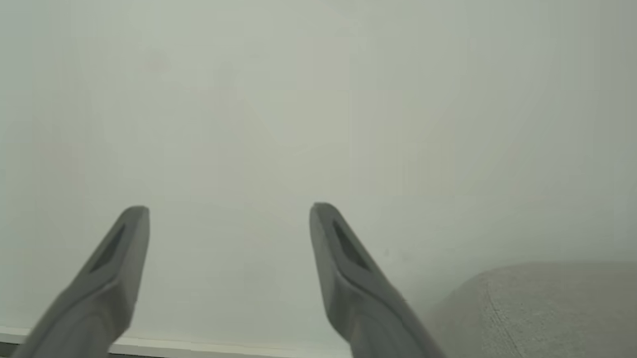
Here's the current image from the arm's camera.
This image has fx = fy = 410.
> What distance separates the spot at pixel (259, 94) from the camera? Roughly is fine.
~44 cm
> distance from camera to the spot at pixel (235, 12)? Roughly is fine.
~41 cm
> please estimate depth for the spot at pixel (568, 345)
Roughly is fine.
~31 cm
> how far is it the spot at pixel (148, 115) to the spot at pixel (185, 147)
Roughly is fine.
~6 cm
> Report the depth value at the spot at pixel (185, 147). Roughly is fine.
~46 cm
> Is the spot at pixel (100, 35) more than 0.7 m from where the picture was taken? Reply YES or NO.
NO
